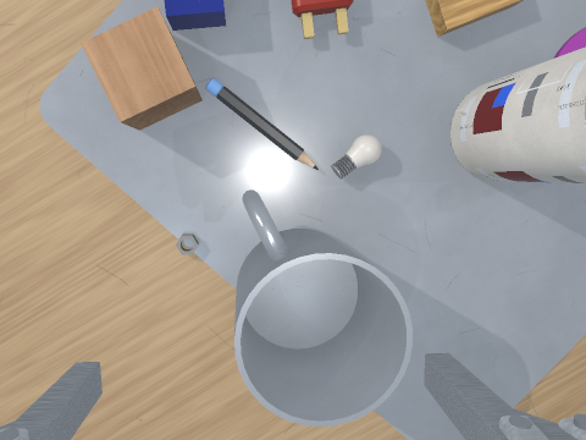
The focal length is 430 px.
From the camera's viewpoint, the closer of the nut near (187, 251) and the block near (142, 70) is the block.
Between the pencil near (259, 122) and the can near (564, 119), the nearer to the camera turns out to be the can.
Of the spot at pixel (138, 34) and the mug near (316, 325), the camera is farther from the mug near (316, 325).
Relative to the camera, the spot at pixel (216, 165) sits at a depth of 0.283m.
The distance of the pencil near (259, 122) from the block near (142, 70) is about 0.079m.
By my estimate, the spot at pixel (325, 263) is 0.295m from the camera.
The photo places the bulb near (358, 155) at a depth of 0.277m.
